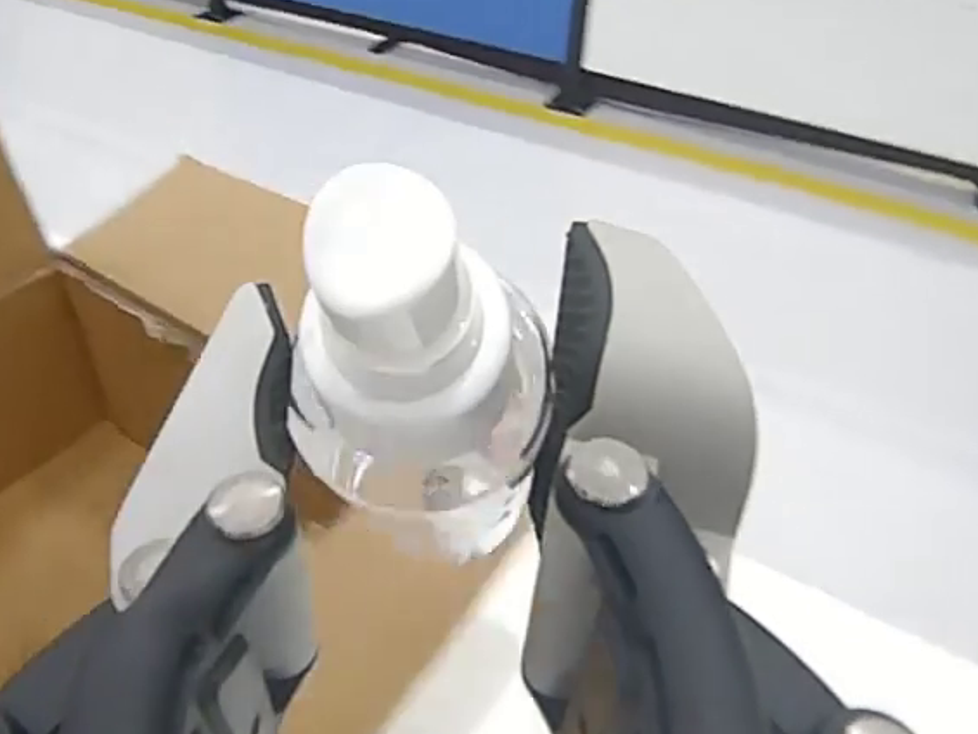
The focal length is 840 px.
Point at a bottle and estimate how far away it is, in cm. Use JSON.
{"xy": [419, 359], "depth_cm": 9.3}
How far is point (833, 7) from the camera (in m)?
2.161
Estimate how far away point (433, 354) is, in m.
0.093
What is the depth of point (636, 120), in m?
2.442
